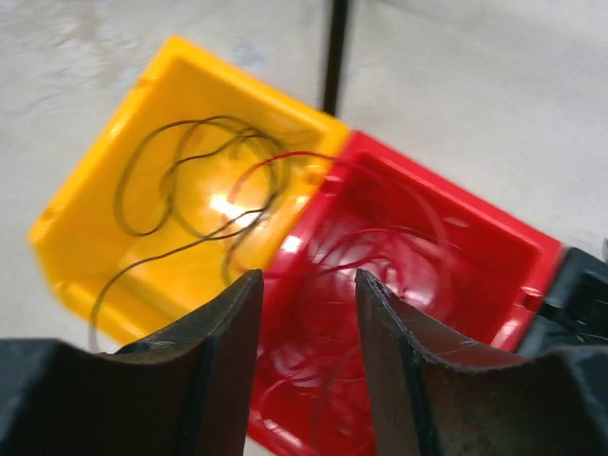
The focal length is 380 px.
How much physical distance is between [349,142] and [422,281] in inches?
4.52

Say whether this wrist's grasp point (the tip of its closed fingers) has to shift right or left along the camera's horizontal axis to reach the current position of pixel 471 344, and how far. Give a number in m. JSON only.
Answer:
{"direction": "right", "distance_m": 0.034}

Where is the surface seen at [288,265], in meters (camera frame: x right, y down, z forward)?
(-0.012, 0.016, 0.188)

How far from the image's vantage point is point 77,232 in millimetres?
208

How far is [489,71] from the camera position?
0.915 feet

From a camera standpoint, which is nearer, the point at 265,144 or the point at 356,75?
the point at 265,144

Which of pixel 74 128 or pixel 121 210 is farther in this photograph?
pixel 74 128

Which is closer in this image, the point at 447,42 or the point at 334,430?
the point at 334,430

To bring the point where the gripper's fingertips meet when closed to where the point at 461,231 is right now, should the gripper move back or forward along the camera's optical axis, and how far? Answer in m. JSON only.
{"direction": "forward", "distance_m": 0.059}

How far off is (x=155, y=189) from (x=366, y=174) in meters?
0.142

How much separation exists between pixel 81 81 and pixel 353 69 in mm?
221

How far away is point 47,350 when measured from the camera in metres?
0.035

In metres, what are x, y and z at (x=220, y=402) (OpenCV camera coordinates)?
(-0.021, 0.039, 0.086)

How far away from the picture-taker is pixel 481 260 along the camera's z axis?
0.228m

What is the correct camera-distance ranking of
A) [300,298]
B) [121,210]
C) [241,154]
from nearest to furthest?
[121,210] → [300,298] → [241,154]

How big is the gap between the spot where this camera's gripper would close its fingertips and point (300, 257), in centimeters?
4.2

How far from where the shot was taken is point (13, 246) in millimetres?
282

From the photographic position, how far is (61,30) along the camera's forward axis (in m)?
0.311

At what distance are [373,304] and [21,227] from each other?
0.298m

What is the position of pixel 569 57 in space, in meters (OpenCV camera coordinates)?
(0.193, -0.132, 0.276)

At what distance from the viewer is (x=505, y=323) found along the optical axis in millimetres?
179

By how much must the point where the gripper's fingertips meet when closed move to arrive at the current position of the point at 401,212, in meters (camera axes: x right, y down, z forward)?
(0.056, -0.031, 0.080)

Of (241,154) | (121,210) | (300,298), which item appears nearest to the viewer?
(121,210)

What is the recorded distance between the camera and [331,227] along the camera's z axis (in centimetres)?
26.2

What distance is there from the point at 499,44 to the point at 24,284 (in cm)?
40.2

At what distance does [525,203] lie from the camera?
0.855 ft

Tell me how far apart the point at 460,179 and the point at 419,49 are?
0.107m
